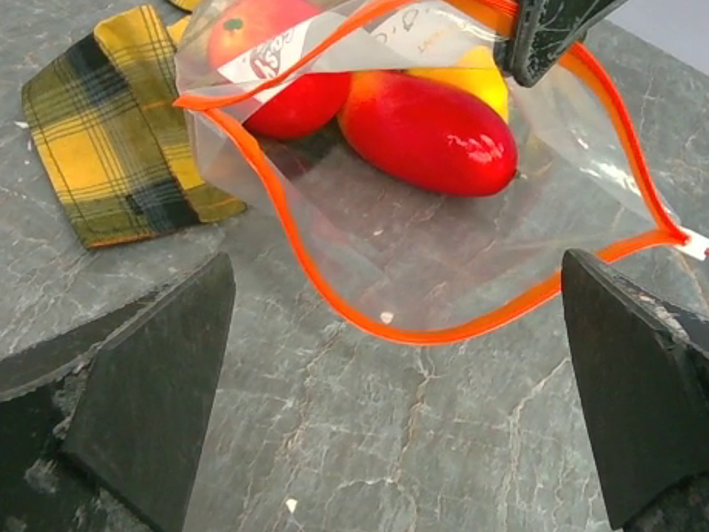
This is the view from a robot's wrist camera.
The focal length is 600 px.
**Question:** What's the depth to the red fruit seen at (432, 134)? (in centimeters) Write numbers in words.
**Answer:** Thirty-four centimetres.

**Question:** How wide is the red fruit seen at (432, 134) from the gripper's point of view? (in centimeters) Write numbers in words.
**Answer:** Six centimetres.

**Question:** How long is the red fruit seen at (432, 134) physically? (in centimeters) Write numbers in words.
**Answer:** Eleven centimetres.

